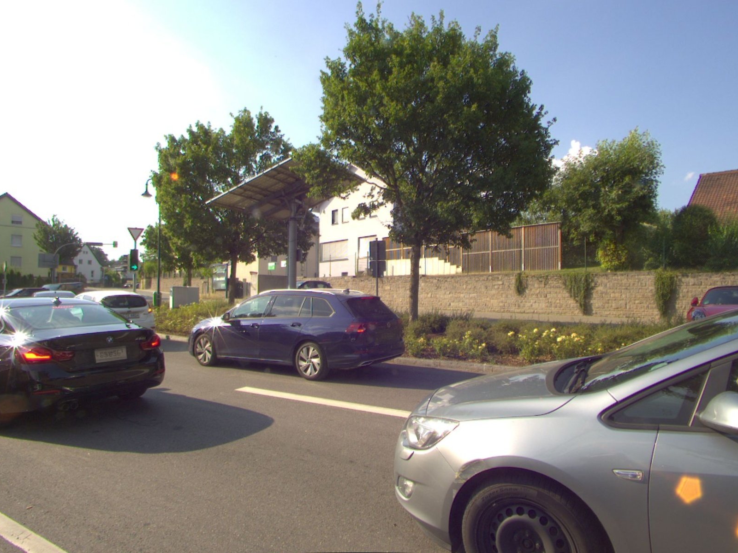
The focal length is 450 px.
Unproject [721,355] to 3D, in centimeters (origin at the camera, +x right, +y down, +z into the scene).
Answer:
(158, 34, 207)

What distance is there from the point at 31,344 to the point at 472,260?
25.8 meters

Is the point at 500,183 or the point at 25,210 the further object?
the point at 25,210

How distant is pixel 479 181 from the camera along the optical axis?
9.57m

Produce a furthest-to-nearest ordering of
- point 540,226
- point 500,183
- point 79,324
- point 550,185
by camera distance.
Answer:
point 540,226 > point 550,185 > point 500,183 > point 79,324

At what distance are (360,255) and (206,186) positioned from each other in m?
23.0

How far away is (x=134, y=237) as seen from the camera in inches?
962

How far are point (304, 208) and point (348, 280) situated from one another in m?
16.9

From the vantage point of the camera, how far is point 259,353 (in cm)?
793

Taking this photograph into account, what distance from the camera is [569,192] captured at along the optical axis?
21.8 meters

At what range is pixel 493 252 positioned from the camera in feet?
89.8

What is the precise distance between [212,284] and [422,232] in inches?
1813

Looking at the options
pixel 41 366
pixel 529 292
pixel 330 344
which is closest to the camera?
pixel 41 366

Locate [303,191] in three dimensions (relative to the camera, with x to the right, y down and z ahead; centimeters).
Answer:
(-222, -277, 1527)

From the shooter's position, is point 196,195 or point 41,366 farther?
point 196,195

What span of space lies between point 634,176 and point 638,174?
0.71m

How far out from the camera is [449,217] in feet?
32.7

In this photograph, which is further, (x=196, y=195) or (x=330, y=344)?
(x=196, y=195)

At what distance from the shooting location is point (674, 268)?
66.6 ft

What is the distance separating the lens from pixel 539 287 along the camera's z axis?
2285cm

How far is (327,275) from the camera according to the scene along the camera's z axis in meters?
43.5

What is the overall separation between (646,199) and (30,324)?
78.0ft

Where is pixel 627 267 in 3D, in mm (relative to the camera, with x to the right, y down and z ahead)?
(12081, -380, 21562)
